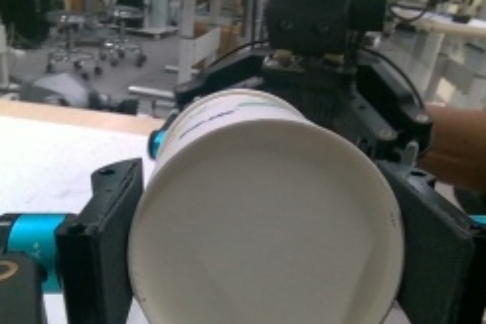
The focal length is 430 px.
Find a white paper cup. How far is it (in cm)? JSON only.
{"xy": [267, 234], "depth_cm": 8.5}
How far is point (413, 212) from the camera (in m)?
0.089
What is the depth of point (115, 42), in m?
3.921
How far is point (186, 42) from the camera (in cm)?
260.9
